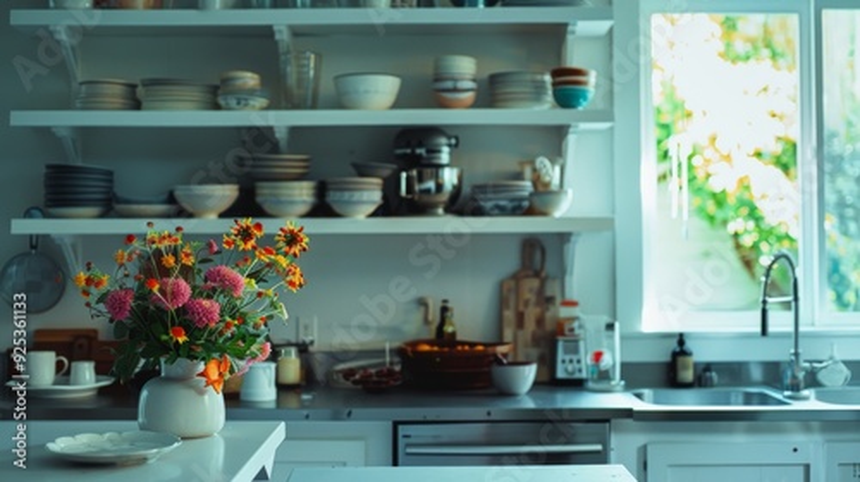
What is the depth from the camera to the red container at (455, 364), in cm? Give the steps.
Opposite edges: (399, 353), (509, 355)
Physical span across the line of sight ≈ 36.1 cm
Span in the image = √((509 − 399)² + (355 − 353)²) = 110 px
Focal length ≈ 1160 px
Distance from the camera = focal length × physical span / span in the image = 1160 × 36.1 / 110 = 380.7 cm
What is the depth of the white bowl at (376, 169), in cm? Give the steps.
Opposite edges: (350, 164), (396, 168)
Physical span across the line of sight ≈ 15.4 cm
Span in the image = √((396 − 350)² + (168 − 164)²) = 46 px
Distance from the camera = focal length × physical span / span in the image = 1160 × 15.4 / 46 = 388.3 cm
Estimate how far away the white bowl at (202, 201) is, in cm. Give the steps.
Opposite edges: (174, 196), (239, 195)
Physical span across the line of sight ≈ 21.2 cm
Span in the image = √((239 − 174)² + (196 − 195)²) = 65 px
Distance from the camera = focal length × physical span / span in the image = 1160 × 21.2 / 65 = 378.3 cm
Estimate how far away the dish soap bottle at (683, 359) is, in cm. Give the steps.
Opposite edges: (680, 332), (682, 387)
Physical span across the line of sight ≈ 18.8 cm
Span in the image = √((682 − 680)² + (387 − 332)²) = 55 px
Distance from the camera = focal length × physical span / span in the image = 1160 × 18.8 / 55 = 396.5 cm
